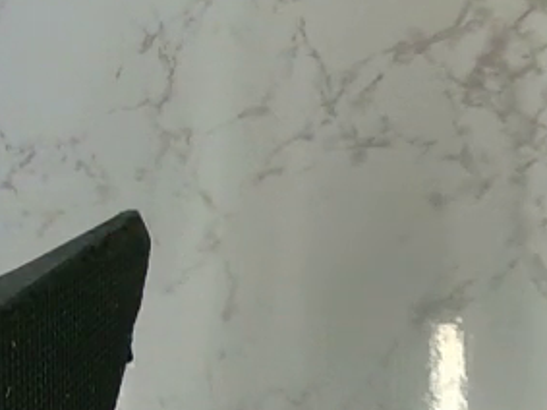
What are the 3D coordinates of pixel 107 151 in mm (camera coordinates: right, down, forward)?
(-83, -28, 399)

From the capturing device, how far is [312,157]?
1.328 feet

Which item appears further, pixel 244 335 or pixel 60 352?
pixel 244 335

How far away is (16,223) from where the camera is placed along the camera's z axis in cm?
39.3

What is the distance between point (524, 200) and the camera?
409 millimetres

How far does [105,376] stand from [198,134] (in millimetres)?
274

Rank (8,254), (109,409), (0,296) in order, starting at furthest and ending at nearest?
(8,254)
(109,409)
(0,296)

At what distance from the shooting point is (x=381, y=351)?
396mm

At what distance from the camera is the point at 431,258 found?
15.86 inches

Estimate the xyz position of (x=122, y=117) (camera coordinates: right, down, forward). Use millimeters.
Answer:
(-76, -46, 402)

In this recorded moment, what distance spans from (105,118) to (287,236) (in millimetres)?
111

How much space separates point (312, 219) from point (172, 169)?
76 mm

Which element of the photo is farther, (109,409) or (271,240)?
(271,240)

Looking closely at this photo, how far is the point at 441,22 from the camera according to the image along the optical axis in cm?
41.7

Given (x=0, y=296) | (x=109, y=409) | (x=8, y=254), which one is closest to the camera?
(x=0, y=296)

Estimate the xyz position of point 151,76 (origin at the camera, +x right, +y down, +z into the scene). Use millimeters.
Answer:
(-63, -68, 405)

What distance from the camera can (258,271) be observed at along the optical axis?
15.63 inches

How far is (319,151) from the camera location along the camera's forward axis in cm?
40.5

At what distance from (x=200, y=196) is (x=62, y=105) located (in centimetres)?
8.4

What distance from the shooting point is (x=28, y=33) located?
40.3 centimetres

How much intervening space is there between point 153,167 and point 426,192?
14.4 cm

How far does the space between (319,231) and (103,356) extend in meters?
0.271

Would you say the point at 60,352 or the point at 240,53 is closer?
the point at 60,352
